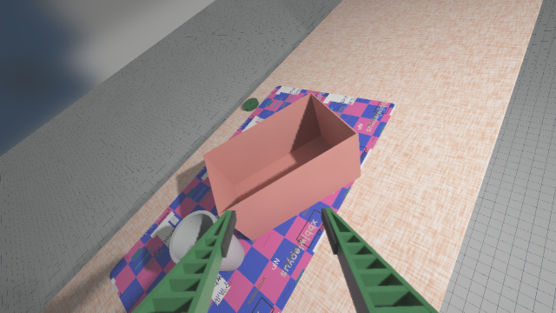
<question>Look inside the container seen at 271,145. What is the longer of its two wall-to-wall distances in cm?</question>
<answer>approximately 22 cm</answer>
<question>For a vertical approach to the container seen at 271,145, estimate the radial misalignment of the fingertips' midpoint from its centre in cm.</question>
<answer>approximately 18 cm</answer>
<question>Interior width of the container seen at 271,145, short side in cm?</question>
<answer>approximately 13 cm</answer>
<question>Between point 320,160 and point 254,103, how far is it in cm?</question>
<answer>approximately 36 cm</answer>
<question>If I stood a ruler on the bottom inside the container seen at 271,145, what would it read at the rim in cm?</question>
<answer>approximately 11 cm</answer>
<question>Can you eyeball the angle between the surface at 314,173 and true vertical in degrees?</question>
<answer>approximately 0°</answer>
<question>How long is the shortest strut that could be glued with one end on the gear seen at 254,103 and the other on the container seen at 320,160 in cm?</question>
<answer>approximately 21 cm</answer>
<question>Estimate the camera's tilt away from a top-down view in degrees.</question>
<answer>approximately 42°</answer>
